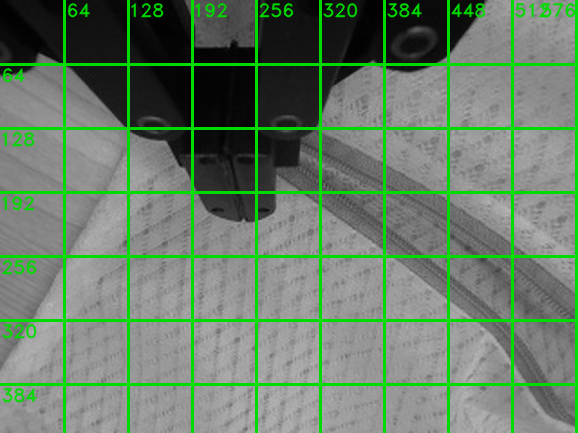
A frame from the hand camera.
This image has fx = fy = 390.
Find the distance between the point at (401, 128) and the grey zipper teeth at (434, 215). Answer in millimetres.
about 31 millimetres
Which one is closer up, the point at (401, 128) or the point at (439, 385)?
the point at (401, 128)
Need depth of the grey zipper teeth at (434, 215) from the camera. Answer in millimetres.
about 130 millimetres
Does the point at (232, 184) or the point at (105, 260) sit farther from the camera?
the point at (105, 260)
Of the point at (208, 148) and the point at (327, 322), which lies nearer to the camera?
the point at (208, 148)
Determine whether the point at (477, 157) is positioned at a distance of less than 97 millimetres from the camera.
no
